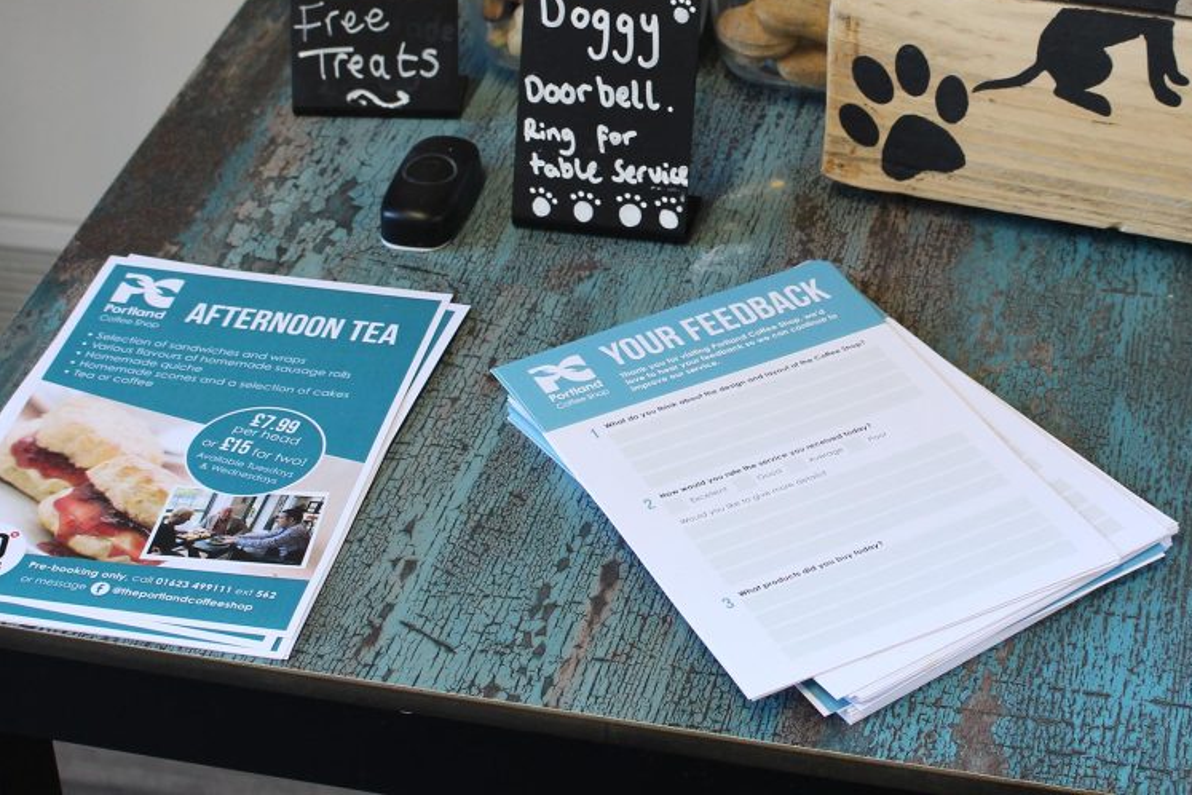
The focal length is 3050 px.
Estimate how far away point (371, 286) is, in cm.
121.0
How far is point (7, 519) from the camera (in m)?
1.103
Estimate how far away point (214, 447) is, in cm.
112.9
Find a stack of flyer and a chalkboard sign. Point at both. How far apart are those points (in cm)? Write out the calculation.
Stack of flyer: at (828, 487), depth ≈ 111.8 cm
Chalkboard sign: at (605, 110), depth ≈ 122.8 cm
Gap across the image ≈ 16.5 cm
Depth gap = 122.8 - 111.8 = 11.0 cm
Total distance = √(gap across the image² + depth gap²) = √(16.5² + 11.0²) = 19.8 cm
